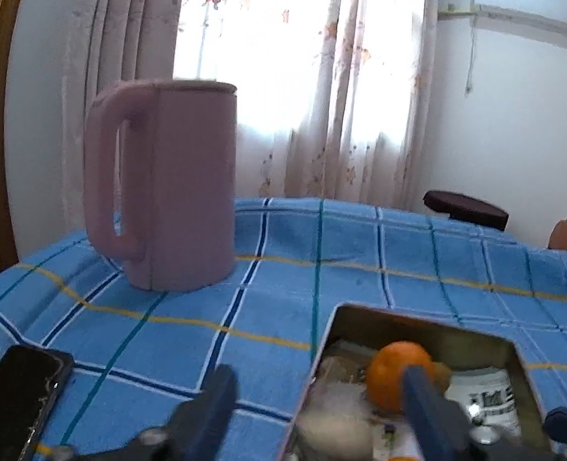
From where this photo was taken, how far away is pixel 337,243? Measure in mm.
~419 millimetres.
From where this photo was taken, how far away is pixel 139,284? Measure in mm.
~322 millimetres.
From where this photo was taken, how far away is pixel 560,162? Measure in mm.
~1767 millimetres.
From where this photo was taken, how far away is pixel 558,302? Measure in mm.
~345 millimetres.
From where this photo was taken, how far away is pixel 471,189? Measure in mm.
~2271 millimetres.
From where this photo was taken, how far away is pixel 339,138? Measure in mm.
~1553 millimetres.
